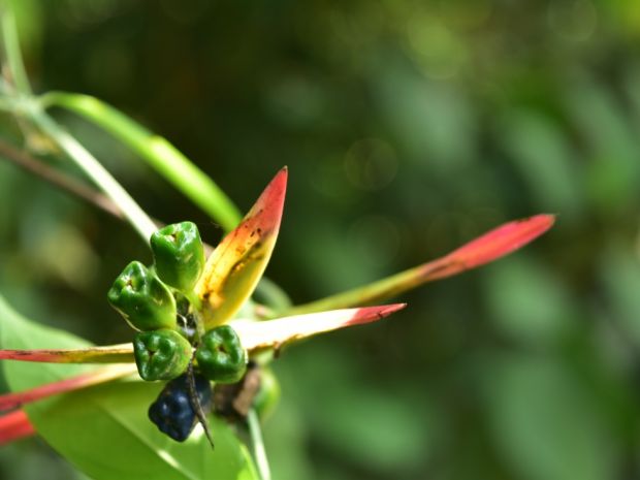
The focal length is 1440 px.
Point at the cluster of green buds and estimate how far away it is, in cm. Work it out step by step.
Location: (173, 313)
Edge pixels: (151, 238), (213, 381)
Size in the image = sqrt((213 - 151)**2 + (381 - 238)**2) = 156 px
Actual size ~ 2.1 cm
Distance = focal length * actual size / size in the image = 1440 * 2.1 / 156 = 19.4 cm
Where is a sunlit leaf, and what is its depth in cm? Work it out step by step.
Location: (242, 255)
Edge pixels: (206, 325), (285, 168)
Size in the image = sqrt((285 - 206)**2 + (325 - 168)**2) = 176 px
Actual size ~ 2.5 cm
Distance = focal length * actual size / size in the image = 1440 * 2.5 / 176 = 20.5 cm
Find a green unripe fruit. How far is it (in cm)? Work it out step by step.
Location: (142, 298)
Edge pixels: (119, 275), (170, 327)
Size in the image = sqrt((170 - 119)**2 + (327 - 275)**2) = 73 px
Actual size ~ 1.0 cm
Distance = focal length * actual size / size in the image = 1440 * 1.0 / 73 = 19.7 cm
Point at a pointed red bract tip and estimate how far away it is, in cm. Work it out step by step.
Location: (489, 246)
Edge pixels: (423, 276), (554, 217)
Size in the image = sqrt((554 - 423)**2 + (276 - 217)**2) = 144 px
Actual size ~ 2.3 cm
Distance = focal length * actual size / size in the image = 1440 * 2.3 / 144 = 23.0 cm
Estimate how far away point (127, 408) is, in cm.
22.5
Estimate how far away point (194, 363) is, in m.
0.205
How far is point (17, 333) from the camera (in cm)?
24.1
